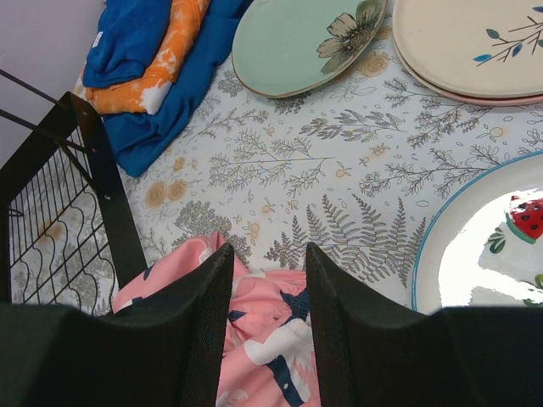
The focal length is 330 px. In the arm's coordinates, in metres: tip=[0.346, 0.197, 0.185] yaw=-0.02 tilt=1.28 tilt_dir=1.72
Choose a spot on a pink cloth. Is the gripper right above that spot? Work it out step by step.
Pink cloth: at (268, 369)
Going straight down, the gripper lands at: (369, 291)
Error right in the image: about -0.065 m
Error up in the image: about -0.060 m
Image right, in the arm's axes = (cos(yaw), sin(yaw)) = (cos(-0.02), sin(-0.02)) = (1.000, -0.020)
Image up, in the arm's axes = (-sin(yaw), cos(yaw)) = (0.020, 1.000)
Move = error right * image right + error up * image up = -0.065 * (1.000, -0.020) + (-0.060) * (0.020, 1.000) = (-0.066, -0.059) m
New position = tip + move = (0.346, 0.197) + (-0.066, -0.059) = (0.280, 0.138) m
Distance to move = sqrt((-0.066)^2 + (-0.059)^2) = 0.089 m
Lined up (within 0.02 m)? 0.089 >= 0.02, so no
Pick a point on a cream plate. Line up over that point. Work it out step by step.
Cream plate: at (478, 48)
Going straight down, the gripper lands at: (369, 291)
Error right in the image: about 0.119 m
Error up in the image: about 0.192 m
Image right, in the arm's axes = (cos(yaw), sin(yaw)) = (cos(-0.02), sin(-0.02)) = (1.000, -0.020)
Image up, in the arm's axes = (-sin(yaw), cos(yaw)) = (0.020, 1.000)
Move = error right * image right + error up * image up = 0.119 * (1.000, -0.020) + 0.192 * (0.020, 1.000) = (0.123, 0.190) m
New position = tip + move = (0.346, 0.197) + (0.123, 0.190) = (0.469, 0.387) m
Distance to move = sqrt(0.123^2 + 0.190^2) = 0.226 m
Lined up already (within 0.02 m)? 0.226 >= 0.02, so no
